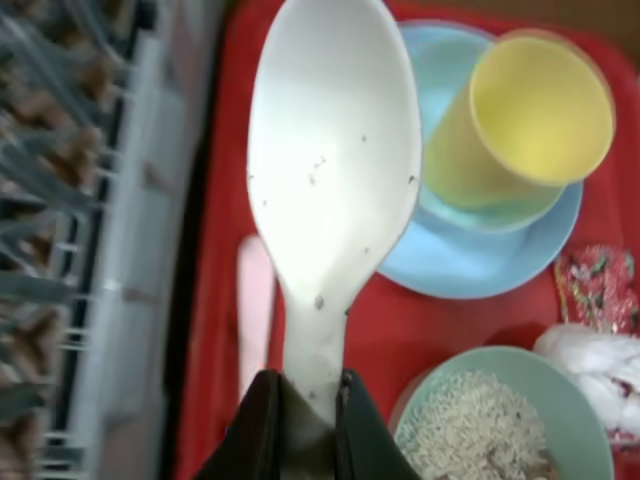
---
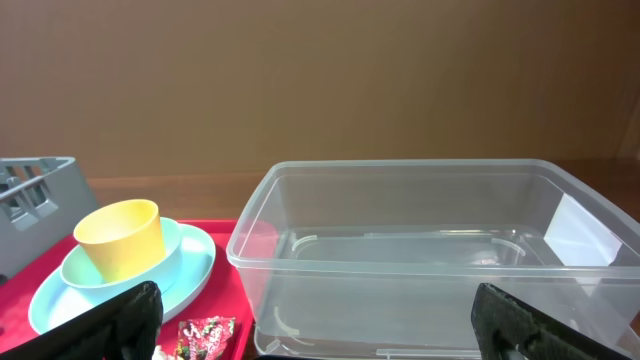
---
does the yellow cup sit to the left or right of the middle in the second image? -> Left.
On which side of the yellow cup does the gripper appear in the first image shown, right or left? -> Left.
